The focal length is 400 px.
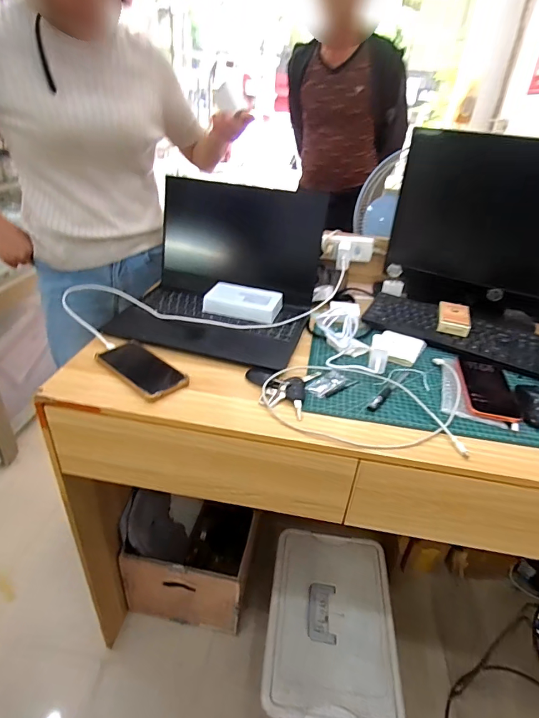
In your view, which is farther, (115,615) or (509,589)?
(509,589)

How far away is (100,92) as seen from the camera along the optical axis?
0.743 meters

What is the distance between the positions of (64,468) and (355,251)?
2.539ft

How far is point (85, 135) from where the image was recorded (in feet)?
2.492

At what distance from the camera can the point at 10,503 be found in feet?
5.279

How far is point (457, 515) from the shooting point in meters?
0.584

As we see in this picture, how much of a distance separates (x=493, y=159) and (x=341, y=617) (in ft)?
3.551

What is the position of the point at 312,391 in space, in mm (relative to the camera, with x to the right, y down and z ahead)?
(71, 52, 653)

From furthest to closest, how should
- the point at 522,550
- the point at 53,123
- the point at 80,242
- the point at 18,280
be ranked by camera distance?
the point at 18,280, the point at 80,242, the point at 53,123, the point at 522,550

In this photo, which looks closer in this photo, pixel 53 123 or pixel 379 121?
pixel 53 123

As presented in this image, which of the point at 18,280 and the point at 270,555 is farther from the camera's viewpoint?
the point at 18,280

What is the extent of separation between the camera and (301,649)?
0.888 m

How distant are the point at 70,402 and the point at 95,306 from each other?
371mm

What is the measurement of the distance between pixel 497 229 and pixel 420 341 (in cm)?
36.7

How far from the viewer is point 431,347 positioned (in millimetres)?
785

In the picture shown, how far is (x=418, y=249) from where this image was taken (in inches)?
40.36

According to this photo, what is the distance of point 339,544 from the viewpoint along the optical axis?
108.4 centimetres

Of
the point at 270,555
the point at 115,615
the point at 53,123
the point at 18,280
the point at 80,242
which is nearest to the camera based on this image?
the point at 53,123

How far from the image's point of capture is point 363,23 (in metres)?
1.315

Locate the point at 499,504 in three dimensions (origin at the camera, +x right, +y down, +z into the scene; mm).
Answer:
(321, 203, 560)

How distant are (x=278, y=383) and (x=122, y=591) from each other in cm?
75.7

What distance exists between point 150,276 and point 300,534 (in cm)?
77.9

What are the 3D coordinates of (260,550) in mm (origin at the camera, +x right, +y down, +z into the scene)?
(-24, 551, 1170)
